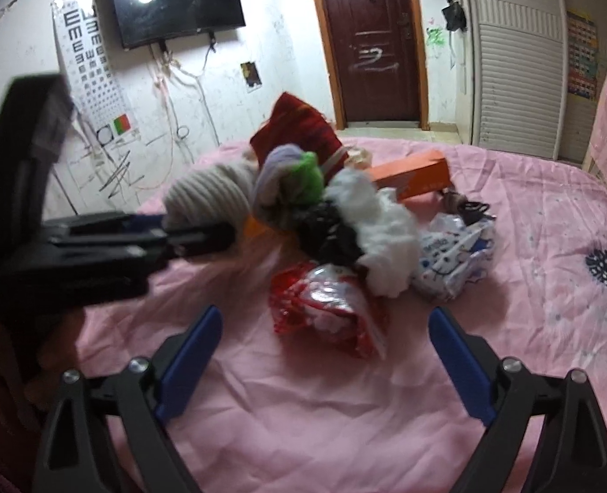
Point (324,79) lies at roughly 2123 mm from the camera.
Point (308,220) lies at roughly 141 mm from the camera.
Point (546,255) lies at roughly 130 mm from the camera.
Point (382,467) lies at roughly 79 mm from the camera.
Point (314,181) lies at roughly 151 mm from the camera.
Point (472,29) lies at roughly 987 mm from the camera.
